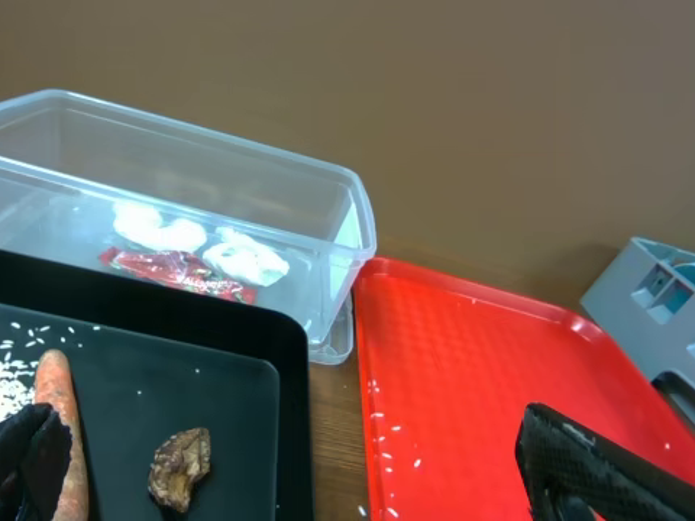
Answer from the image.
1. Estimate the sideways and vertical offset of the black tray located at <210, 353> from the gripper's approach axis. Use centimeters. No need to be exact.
left by 6 / down by 14
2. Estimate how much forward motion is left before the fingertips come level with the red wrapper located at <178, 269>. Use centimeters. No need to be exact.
23
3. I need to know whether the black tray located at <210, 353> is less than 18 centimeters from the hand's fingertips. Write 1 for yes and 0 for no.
0
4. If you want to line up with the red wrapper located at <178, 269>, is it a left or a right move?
left
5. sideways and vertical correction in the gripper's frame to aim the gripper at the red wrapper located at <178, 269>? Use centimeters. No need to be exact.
left by 8 / down by 8
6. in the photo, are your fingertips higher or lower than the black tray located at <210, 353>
lower
